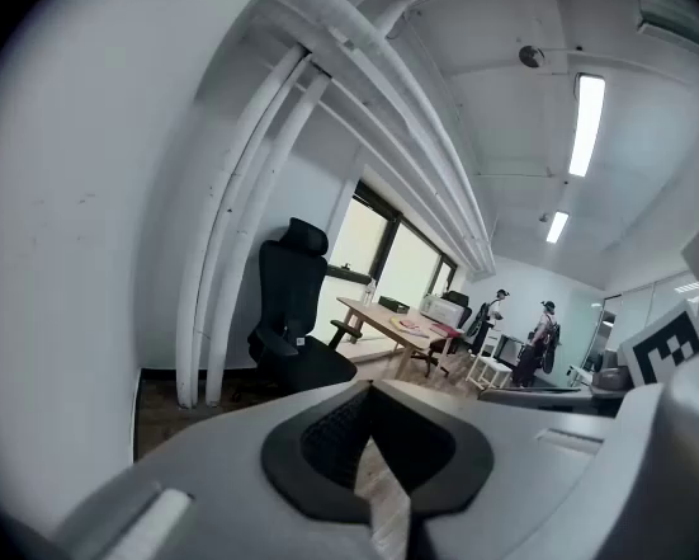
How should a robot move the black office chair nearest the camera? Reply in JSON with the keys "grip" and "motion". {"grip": "hold the backrest or an armrest firmly", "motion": "push it slowly along the floor without tipping it"}
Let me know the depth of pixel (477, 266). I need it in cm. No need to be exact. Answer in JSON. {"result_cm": 403}
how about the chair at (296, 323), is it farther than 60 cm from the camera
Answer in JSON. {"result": true}
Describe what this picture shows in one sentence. A wide-angle, tilted view past a gripper shows a white-walled office with a black high-backed chair, a wooden table by the windows, pipes along the wall and ceiling, and two people standing in the background.
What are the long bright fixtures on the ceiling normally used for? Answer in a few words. Lighting the room
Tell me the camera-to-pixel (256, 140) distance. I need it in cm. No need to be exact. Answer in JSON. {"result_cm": 72}
